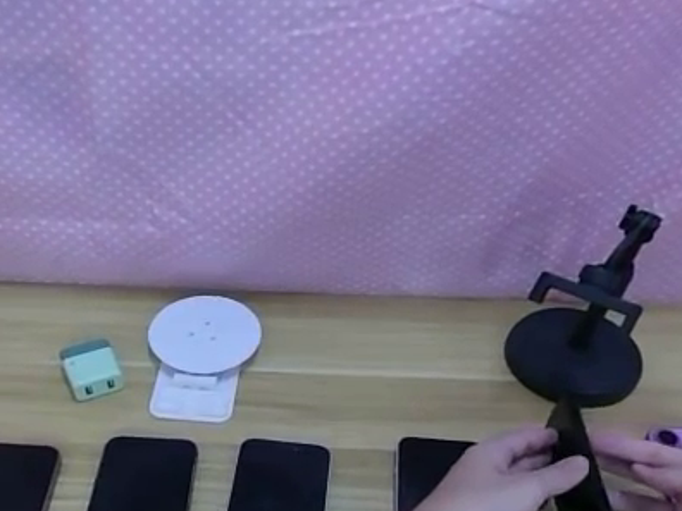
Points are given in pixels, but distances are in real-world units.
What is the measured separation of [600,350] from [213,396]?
0.32 metres

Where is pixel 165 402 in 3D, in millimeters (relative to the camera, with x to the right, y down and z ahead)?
(-140, 130, 617)

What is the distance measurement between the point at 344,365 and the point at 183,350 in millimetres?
138

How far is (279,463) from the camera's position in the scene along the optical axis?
57.4 cm

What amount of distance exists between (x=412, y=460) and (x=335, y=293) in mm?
207

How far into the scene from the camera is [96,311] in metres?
0.70

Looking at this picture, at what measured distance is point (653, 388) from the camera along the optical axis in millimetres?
688

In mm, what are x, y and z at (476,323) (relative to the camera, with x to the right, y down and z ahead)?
(124, 71, 739)

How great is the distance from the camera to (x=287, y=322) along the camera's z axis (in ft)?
2.37

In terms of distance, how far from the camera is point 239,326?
672 millimetres

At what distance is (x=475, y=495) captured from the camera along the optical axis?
47.7 cm

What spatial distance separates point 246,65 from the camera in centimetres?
57.2

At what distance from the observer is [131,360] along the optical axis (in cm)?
64.2

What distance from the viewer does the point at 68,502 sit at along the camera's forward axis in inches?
21.16

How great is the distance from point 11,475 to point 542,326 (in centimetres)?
44.5

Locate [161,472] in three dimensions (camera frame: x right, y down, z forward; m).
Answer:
(-0.131, 0.176, 0.561)
